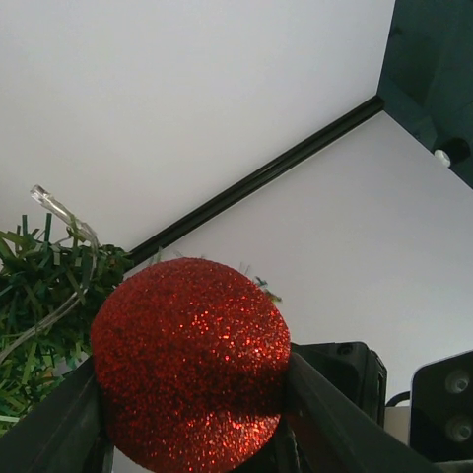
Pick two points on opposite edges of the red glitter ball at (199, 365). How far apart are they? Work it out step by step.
Real size ~ 4.3 cm
Edges: (95, 365), (287, 365)
Size in pixels = 287 - 95 = 192 px
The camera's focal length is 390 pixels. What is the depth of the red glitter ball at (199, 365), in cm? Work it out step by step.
Depth = focal length * real size / size in pixels = 390 * 4.3 / 192 = 8.7 cm
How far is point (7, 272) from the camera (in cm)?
13.1
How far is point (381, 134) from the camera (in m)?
0.86
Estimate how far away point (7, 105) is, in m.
0.50
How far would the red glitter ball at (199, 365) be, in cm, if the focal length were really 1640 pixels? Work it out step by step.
Depth = focal length * real size / size in pixels = 1640 * 4.3 / 192 = 36.7 cm
